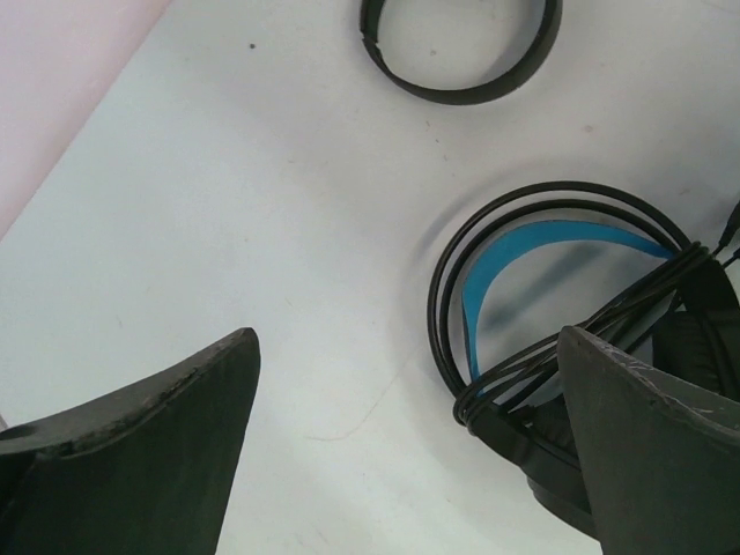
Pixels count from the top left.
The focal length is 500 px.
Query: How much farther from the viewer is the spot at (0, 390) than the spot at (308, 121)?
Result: 104 mm
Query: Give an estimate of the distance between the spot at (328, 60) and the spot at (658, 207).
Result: 284 mm
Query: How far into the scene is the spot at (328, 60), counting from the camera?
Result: 420 mm
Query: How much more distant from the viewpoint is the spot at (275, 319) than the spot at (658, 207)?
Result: 100 mm
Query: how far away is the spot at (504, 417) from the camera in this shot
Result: 296 mm
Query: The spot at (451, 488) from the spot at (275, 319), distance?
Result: 191 mm
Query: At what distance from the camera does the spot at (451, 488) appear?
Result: 355 mm
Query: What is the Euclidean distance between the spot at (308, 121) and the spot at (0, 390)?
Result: 410 mm
